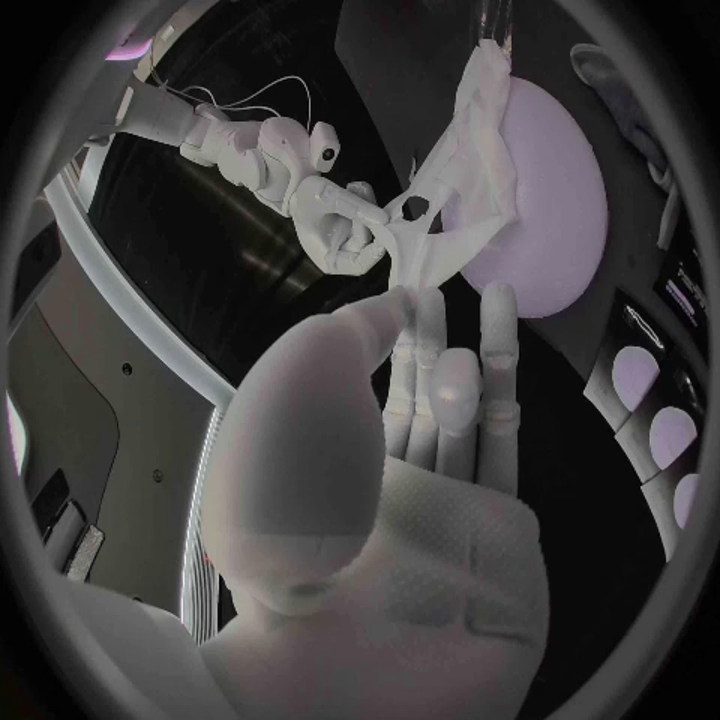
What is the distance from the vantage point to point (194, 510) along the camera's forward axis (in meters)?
0.874

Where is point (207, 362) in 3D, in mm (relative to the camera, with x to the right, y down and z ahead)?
(-1258, 4, 1376)

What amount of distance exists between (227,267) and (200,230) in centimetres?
25.4

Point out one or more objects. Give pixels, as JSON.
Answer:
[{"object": "pale lilac balloon", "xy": [563, 210]}]

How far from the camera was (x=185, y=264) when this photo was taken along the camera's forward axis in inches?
37.22

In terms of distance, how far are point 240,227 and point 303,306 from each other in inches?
22.83

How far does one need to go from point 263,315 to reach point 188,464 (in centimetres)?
95.8

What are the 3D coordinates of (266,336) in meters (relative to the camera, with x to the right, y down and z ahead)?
(-0.704, -0.147, 1.389)

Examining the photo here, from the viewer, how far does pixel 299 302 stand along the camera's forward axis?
1307 mm

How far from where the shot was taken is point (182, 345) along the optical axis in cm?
119.1

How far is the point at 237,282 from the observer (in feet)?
3.671

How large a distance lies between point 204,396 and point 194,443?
1.001ft

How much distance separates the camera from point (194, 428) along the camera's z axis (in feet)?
3.590

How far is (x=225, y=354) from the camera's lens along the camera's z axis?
1.401 meters

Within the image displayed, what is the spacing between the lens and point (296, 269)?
1.168 m
